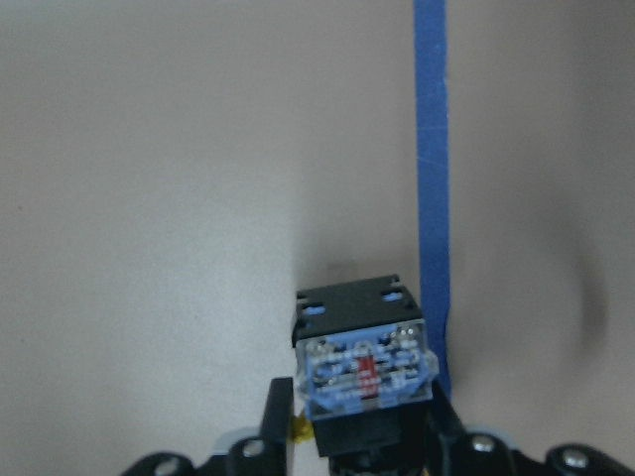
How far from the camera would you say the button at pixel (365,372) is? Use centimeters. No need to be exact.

12 cm.

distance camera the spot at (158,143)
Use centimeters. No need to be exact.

16 cm.

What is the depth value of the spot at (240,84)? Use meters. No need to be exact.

0.15 m.

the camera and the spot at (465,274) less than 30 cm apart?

Yes.

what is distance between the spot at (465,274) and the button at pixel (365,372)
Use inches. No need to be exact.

2 in.

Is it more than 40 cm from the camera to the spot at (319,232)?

No.

